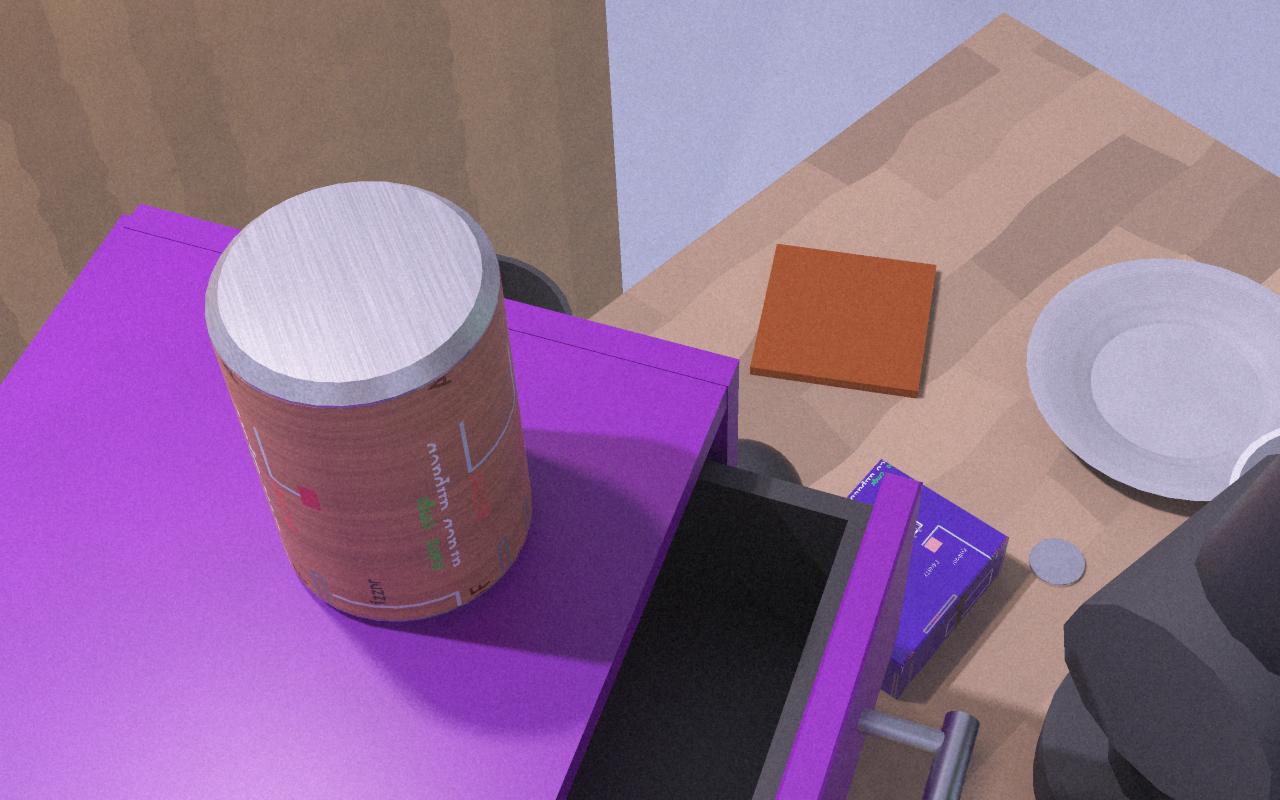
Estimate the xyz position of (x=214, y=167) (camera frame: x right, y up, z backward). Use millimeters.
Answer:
(-273, 149, -1151)

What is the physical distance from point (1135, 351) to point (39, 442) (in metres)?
0.515

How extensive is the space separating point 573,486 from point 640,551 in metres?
0.031

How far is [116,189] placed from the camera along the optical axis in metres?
1.102

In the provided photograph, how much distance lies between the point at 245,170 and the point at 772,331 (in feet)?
1.515

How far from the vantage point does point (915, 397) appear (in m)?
0.842

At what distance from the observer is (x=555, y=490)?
539 millimetres

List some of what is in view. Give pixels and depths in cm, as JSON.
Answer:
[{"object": "coin", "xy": [1056, 562], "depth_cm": 78.4}, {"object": "plate", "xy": [1159, 372], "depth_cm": 84.2}]

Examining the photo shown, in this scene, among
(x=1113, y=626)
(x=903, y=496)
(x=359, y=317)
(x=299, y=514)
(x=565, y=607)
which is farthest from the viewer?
(x=1113, y=626)

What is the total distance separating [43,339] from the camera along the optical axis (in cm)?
58.1

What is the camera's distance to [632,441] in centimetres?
54.9

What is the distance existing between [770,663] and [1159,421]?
0.960 ft

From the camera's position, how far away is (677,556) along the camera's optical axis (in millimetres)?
620

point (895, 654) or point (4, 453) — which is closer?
point (4, 453)

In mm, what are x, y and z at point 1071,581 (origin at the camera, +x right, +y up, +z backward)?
(187, -79, -778)

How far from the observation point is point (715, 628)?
0.630 metres

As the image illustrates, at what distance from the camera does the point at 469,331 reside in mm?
437

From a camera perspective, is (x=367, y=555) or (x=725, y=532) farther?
(x=725, y=532)
